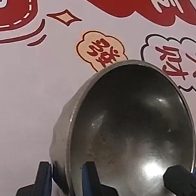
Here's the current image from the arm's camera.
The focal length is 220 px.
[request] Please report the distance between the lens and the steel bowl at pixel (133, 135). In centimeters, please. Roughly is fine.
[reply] 16 cm
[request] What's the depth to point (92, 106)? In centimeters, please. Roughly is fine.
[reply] 14 cm
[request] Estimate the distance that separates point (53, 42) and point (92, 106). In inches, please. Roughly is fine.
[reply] 3 in
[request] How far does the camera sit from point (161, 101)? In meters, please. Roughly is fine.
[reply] 0.16 m
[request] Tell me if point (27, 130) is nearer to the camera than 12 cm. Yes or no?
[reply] no
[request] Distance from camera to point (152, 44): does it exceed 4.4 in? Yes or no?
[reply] yes
